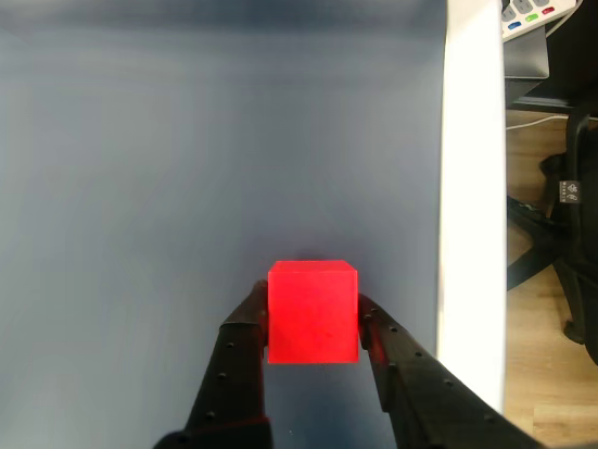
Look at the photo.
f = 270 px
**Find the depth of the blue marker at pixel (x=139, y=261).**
no blue marker in this image

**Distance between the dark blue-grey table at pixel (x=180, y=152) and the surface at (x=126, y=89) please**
5.6 centimeters

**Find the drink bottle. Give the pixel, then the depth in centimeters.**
not in frame

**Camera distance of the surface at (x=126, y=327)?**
16.6 centimeters

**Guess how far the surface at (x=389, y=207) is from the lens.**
16.4 centimeters

